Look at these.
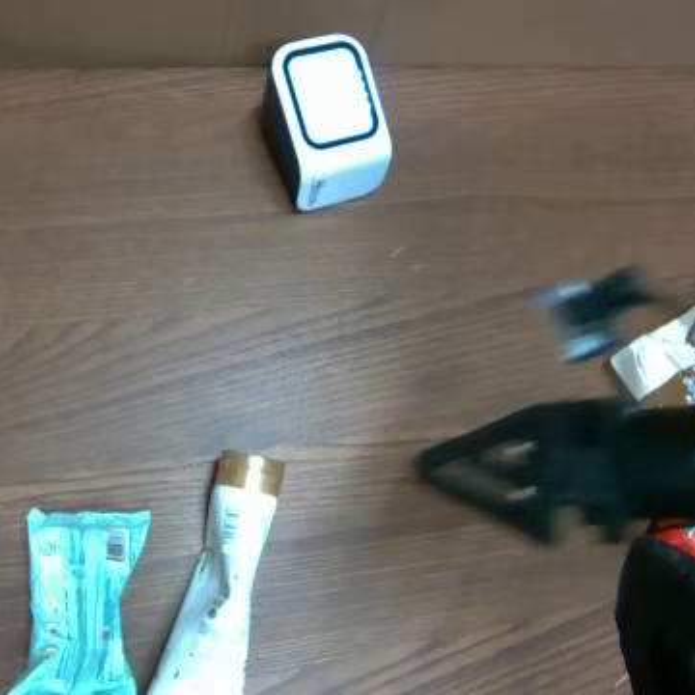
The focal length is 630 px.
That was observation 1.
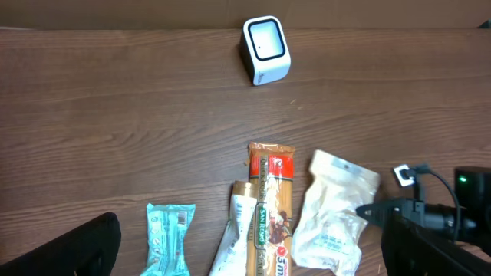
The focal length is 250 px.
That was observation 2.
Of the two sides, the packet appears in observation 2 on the left.
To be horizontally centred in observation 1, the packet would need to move left.
